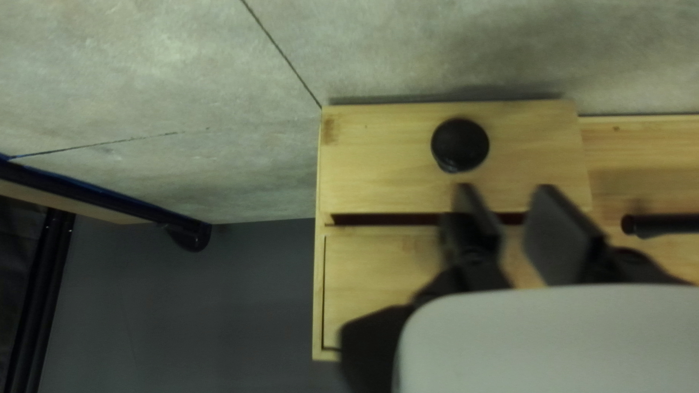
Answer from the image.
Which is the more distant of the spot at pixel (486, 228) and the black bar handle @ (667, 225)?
black bar handle @ (667, 225)
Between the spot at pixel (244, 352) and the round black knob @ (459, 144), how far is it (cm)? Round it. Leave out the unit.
52
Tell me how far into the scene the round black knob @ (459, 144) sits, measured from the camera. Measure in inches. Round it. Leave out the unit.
9
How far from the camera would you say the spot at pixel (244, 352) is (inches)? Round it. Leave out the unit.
24
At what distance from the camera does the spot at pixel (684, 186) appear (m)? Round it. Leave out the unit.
0.25
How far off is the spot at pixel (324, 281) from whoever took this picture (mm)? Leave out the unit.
233
